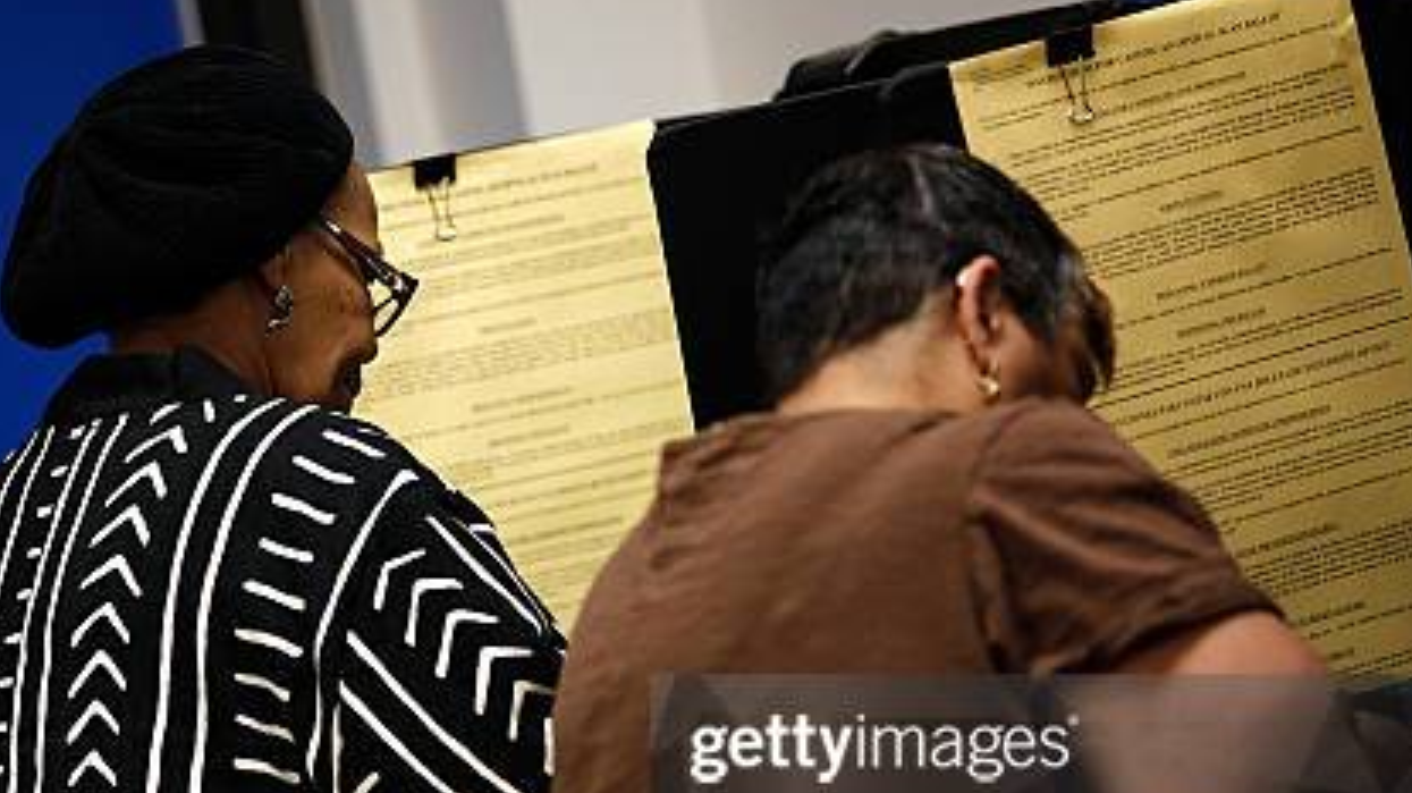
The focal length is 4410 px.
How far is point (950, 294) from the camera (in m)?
3.125
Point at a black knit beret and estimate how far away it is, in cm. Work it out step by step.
Position in the image: (168, 192)
Edge pixels: (1, 304), (314, 90)
Span in pixels = sqrt((314 - 1)^2 + (304 - 90)^2) = 379 px
Physical span ≈ 27.3 cm
Depth = focal length * physical span / span in pixels = 4410 * 27.3 / 379 = 317.7 cm
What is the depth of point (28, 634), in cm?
300.3
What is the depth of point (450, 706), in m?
2.923
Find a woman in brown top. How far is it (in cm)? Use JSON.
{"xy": [879, 556], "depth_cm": 278.7}
